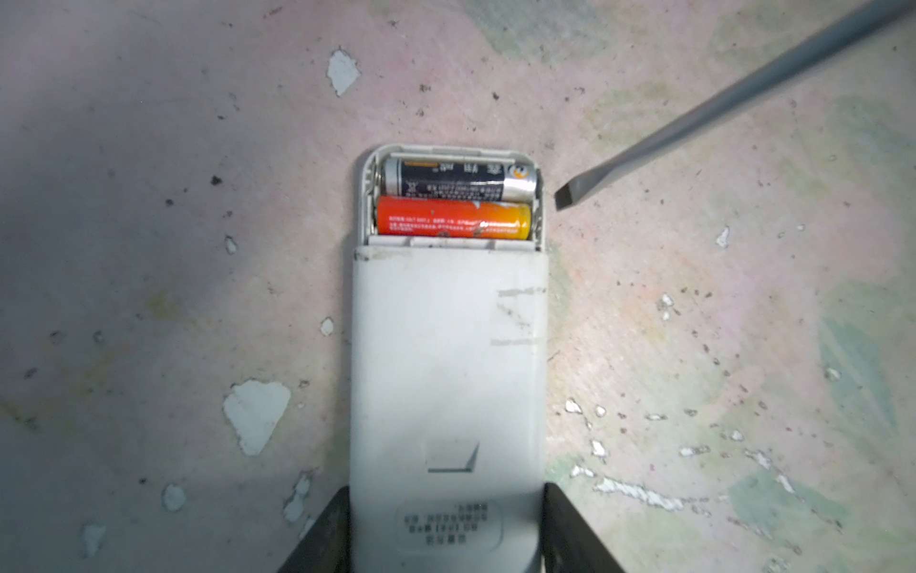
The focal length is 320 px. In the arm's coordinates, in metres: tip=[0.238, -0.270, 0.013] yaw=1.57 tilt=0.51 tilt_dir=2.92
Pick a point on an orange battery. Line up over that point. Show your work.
Orange battery: at (453, 221)
Where the gripper would land: (442, 499)
Error right in the picture ≈ 0.002 m
Error up in the picture ≈ 0.074 m
Picture right, in the arm's axes = (cos(yaw), sin(yaw)) = (cos(1.57), sin(1.57)) = (0.001, 1.000)
Picture up, in the arm's axes = (-sin(yaw), cos(yaw)) = (-1.000, 0.001)
Move = error right × picture right + error up × picture up = 0.002 × (0.001, 1.000) + 0.074 × (-1.000, 0.001) = (-0.074, 0.002) m
New position = tip + move = (0.238, -0.270) + (-0.074, 0.002) = (0.164, -0.268) m
Length of the move = √((-0.074)² + 0.002²) = 0.074 m
Lined up already (within 0.02 m)? 0.074 ≥ 0.02, so no
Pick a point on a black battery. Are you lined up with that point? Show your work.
Black battery: at (458, 178)
Where the gripper would land: (442, 499)
Error right in the picture ≈ 0.005 m
Error up in the picture ≈ 0.087 m
Picture right, in the arm's axes = (cos(yaw), sin(yaw)) = (cos(1.57), sin(1.57)) = (0.001, 1.000)
Picture up, in the arm's axes = (-sin(yaw), cos(yaw)) = (-1.000, 0.001)
Move = error right × picture right + error up × picture up = 0.005 × (0.001, 1.000) + 0.087 × (-1.000, 0.001) = (-0.087, 0.005) m
New position = tip + move = (0.238, -0.270) + (-0.087, 0.005) = (0.151, -0.265) m
Length of the move = √((-0.087)² + 0.005²) = 0.087 m
Lined up (within 0.02 m)? 0.087 ≥ 0.02, so no
